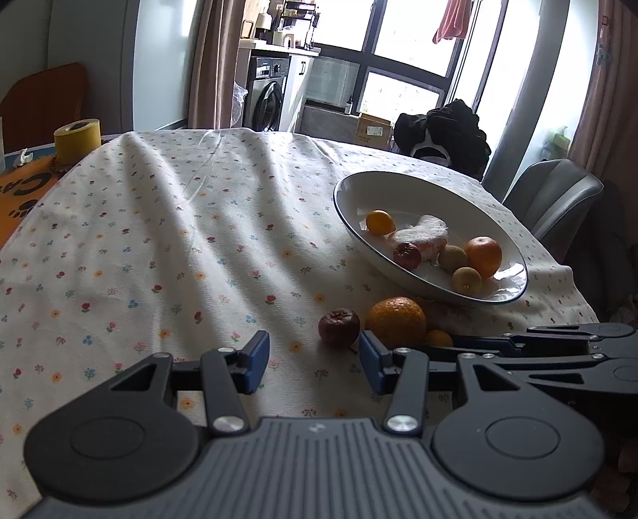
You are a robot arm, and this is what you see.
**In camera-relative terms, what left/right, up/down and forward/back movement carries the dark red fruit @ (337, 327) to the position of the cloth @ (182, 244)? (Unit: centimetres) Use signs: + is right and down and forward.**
-11.4, -5.3, +3.6

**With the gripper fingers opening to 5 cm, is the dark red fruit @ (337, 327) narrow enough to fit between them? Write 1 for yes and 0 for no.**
1

